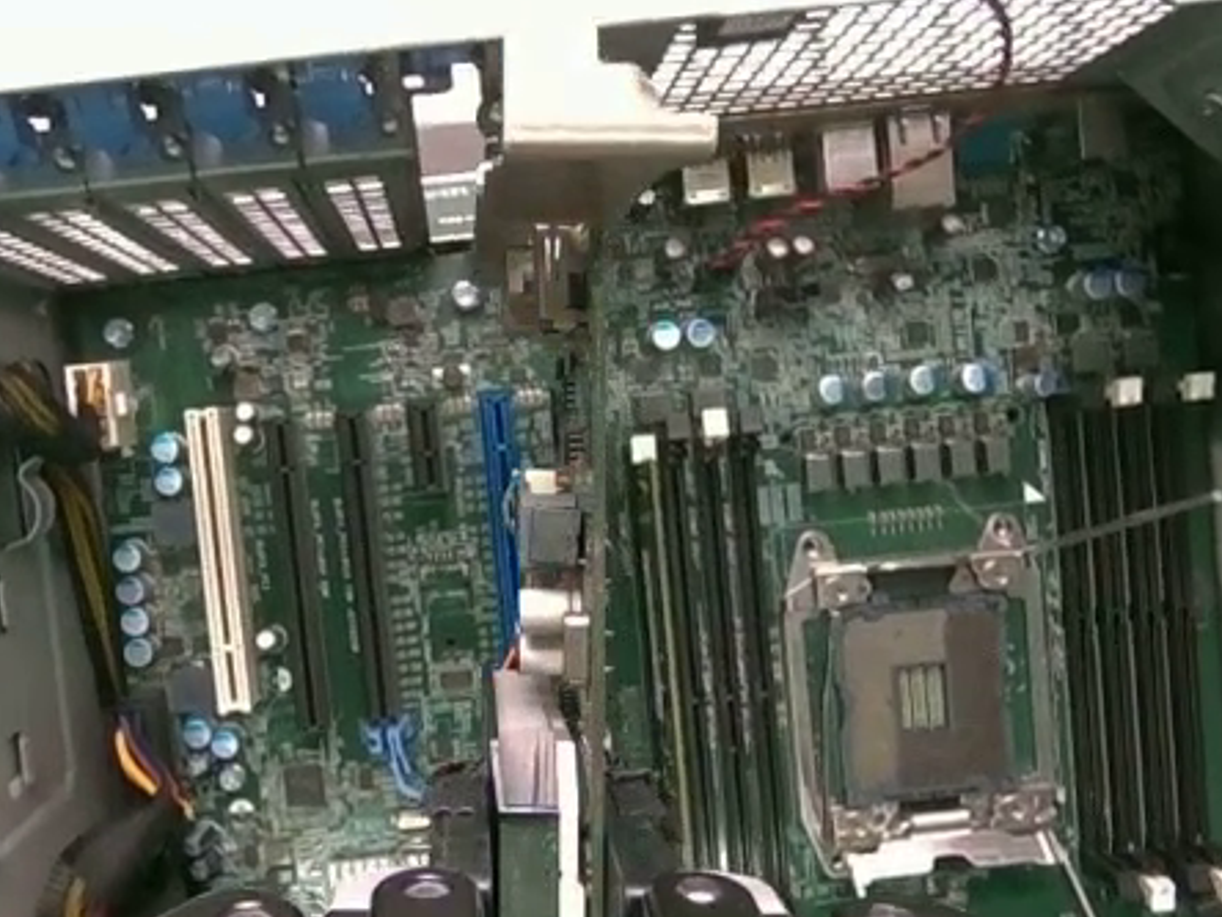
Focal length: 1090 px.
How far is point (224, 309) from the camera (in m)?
0.313
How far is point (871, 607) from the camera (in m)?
0.314
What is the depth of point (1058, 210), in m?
0.314
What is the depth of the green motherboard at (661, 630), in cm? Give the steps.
Real size ≈ 31.1 cm
Edge pixels: (159, 695), (1210, 561)
Size in pixels = √((1210 − 159)² + (695 − 561)²) = 1060 px
Depth = focal length × real size / size in pixels = 1090 × 31.1 / 1060 = 32.0 cm
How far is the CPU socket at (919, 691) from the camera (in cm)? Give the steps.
Real size ≈ 8.7 cm
Edge pixels: (906, 558), (936, 860)
Size in pixels = √((936 − 906)² + (860 − 558)²) = 303 px
Depth = focal length × real size / size in pixels = 1090 × 8.7 / 303 = 31.3 cm
